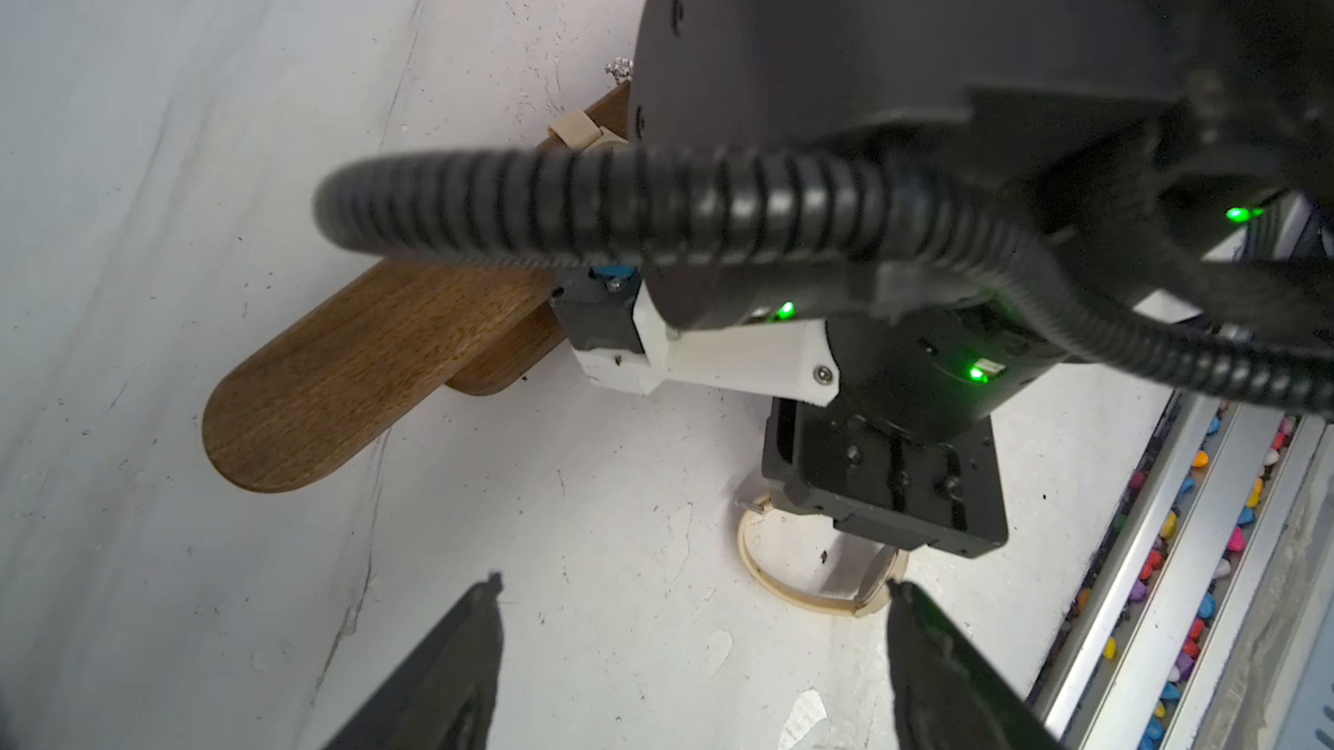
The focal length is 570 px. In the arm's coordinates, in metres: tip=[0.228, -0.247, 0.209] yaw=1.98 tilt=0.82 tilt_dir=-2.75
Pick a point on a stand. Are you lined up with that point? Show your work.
Stand: at (364, 375)
Spot straight below the gripper: (697, 549)
Error right in the image ≈ -0.125 m
Error up in the image ≈ 0.062 m
Image right, in the arm's axes = (cos(yaw), sin(yaw)) = (cos(1.98), sin(1.98)) = (-0.398, 0.917)
Image up, in the arm's axes = (-sin(yaw), cos(yaw)) = (-0.917, -0.398)
Move = error right × image right + error up × image up = -0.125 × (-0.398, 0.917) + 0.062 × (-0.917, -0.398) = (-0.007, -0.139) m
Goal = tip + move = (0.228, -0.247) + (-0.007, -0.139) = (0.221, -0.386) m
Distance to move = √((-0.007)² + (-0.139)²) = 0.139 m
Lined up (within 0.02 m)? 0.139 ≥ 0.02, so no
